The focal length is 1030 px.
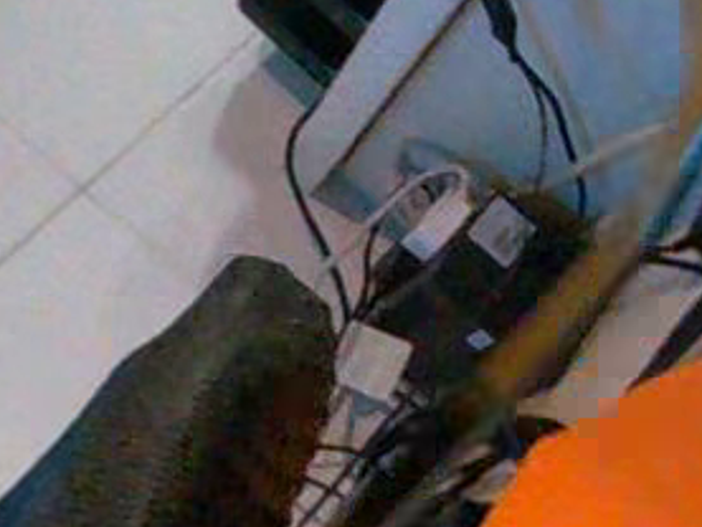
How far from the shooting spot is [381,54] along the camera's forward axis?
2.184ft

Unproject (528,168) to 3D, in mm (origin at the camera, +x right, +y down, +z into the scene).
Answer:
(119, -64, 675)

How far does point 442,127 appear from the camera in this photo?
71.0 cm

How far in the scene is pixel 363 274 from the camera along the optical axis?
0.731 m

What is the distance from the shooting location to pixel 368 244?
2.502 ft

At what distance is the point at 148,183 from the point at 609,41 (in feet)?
1.388

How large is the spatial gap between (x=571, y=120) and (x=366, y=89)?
163 millimetres

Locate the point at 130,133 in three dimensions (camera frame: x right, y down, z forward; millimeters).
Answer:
(-171, -104, 842)

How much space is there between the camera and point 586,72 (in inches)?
22.30

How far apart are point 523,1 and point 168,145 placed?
37.8 centimetres

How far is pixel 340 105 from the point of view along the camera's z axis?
74.4 cm

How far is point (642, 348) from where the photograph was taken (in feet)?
1.783

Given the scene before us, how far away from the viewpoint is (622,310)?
2.031ft

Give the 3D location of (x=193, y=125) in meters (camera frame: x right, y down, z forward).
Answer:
(-0.125, -0.113, 0.855)

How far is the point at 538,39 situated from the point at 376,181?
27.1 cm

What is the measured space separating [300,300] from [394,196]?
721 millimetres

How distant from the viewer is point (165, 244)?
823mm
